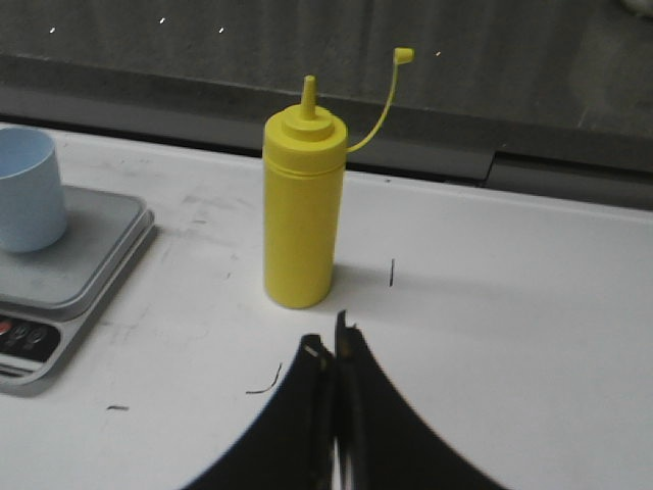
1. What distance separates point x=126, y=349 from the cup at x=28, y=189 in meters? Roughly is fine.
Around 0.14 metres
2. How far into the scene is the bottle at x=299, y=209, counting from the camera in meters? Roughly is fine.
Around 0.37 metres
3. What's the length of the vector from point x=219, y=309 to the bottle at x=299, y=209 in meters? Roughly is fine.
Around 0.13 metres
